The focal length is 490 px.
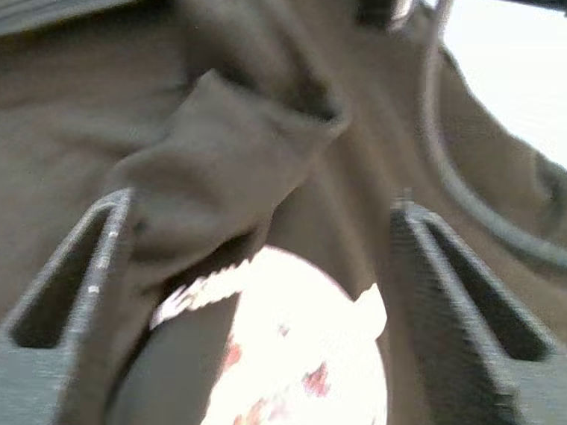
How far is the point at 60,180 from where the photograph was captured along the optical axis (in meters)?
0.20

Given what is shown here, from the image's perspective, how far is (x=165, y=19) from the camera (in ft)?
0.76

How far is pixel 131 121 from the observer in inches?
8.44

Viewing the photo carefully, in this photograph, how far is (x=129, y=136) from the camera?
0.21 metres

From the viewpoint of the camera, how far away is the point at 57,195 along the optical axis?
194 millimetres

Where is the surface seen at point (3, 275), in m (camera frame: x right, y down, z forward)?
(-0.107, 0.024, 0.174)

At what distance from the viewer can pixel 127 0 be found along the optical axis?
216 mm

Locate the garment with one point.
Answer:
(223, 165)

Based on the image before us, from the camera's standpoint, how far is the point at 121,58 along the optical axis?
221mm

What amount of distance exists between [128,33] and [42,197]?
88 mm

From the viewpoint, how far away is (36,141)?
196mm

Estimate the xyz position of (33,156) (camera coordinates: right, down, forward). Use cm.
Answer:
(-10.5, -2.4, 19.4)
